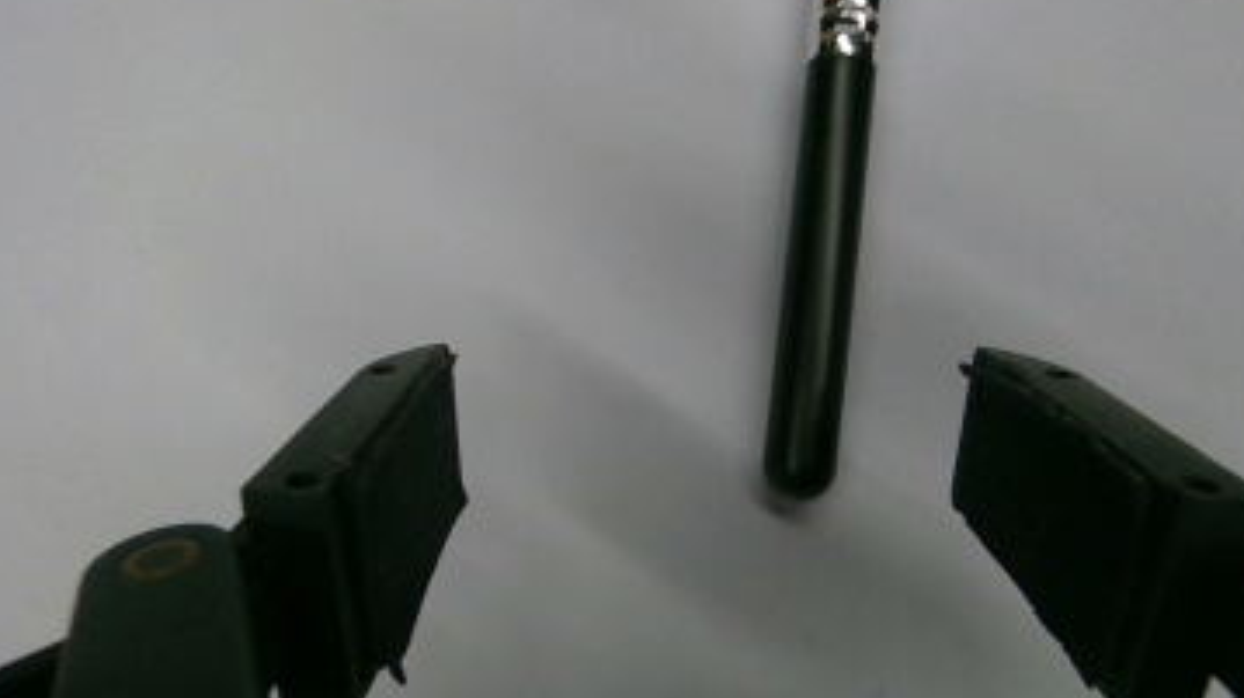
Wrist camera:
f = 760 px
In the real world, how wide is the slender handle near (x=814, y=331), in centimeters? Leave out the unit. 1.1
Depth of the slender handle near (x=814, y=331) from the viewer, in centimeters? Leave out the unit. 12.2
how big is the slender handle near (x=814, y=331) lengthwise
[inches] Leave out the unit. 2.9
